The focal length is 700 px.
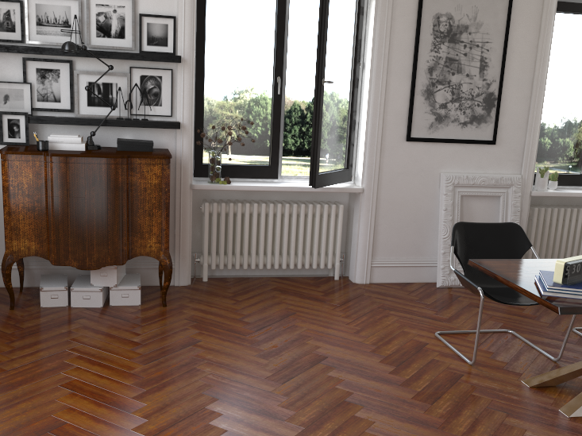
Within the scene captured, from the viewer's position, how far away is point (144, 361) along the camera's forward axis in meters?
4.47

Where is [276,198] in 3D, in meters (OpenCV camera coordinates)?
(-0.13, -0.19, 6.67)

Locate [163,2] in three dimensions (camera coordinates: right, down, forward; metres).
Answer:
(-1.02, -1.72, 5.76)

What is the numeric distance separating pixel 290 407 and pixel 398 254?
298cm

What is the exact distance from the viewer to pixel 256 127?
6.40 metres

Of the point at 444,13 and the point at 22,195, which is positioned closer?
the point at 22,195

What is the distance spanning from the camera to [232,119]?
634cm

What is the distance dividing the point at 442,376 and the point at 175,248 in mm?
2678

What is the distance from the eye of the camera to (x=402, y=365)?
4632mm

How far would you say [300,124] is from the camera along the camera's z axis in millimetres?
9612

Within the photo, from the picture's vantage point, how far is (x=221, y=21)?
6161 millimetres

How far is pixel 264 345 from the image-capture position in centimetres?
486

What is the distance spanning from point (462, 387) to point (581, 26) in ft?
14.0

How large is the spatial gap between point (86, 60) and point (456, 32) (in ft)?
10.4

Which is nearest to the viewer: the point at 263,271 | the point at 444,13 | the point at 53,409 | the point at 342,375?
the point at 53,409

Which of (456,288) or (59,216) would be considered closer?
(59,216)

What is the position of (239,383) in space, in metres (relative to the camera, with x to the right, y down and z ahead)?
(-0.31, 1.01, 4.21)

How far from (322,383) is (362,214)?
8.12ft

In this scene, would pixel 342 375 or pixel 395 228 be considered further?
pixel 395 228

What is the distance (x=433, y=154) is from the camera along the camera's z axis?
6525mm

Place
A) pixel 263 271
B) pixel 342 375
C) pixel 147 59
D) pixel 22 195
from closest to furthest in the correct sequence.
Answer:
pixel 342 375 < pixel 22 195 < pixel 147 59 < pixel 263 271

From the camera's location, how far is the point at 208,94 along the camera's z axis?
20.5 feet

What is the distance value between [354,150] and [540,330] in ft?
7.66
